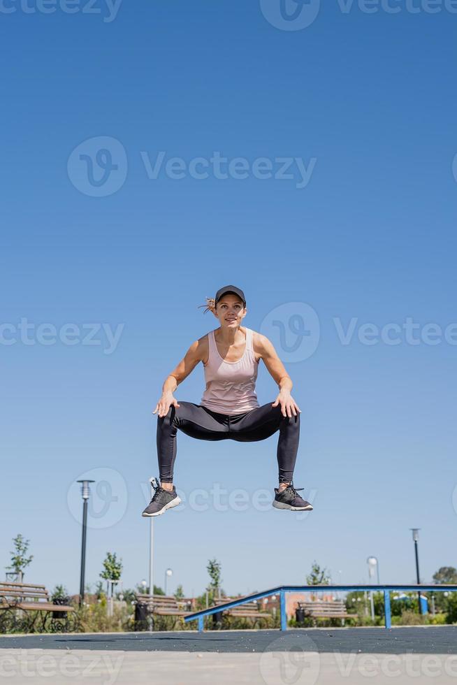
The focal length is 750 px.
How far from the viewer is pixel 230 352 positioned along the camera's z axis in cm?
719

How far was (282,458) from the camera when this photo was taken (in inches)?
281

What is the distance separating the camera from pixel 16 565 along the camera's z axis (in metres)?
25.0

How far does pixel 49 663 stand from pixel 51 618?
14.2m

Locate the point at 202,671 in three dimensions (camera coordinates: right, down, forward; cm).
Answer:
(-14, 182, 417)

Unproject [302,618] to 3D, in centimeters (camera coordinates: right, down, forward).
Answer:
(208, 773, 2106)

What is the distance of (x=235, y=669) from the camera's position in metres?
4.17

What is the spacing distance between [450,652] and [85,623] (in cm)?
1400

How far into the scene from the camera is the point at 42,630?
17.1m

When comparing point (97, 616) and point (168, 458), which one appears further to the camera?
point (97, 616)

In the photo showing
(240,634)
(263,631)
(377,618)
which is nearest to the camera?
(240,634)

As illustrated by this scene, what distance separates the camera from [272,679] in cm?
370

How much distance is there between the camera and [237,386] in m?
7.25

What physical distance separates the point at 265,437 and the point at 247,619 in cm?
1574

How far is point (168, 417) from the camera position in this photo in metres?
6.97

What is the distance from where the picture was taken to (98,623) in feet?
58.5

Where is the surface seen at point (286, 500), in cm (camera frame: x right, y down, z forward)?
(54, 146, 696)

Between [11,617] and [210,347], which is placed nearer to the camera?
[210,347]

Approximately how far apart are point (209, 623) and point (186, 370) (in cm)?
1478

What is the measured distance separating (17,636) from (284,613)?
5.09 metres

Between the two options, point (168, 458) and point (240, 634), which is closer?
point (168, 458)

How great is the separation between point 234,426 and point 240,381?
1.44ft

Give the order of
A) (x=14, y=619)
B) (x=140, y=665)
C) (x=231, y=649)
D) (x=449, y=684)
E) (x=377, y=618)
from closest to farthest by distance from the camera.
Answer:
(x=449, y=684) < (x=140, y=665) < (x=231, y=649) < (x=14, y=619) < (x=377, y=618)
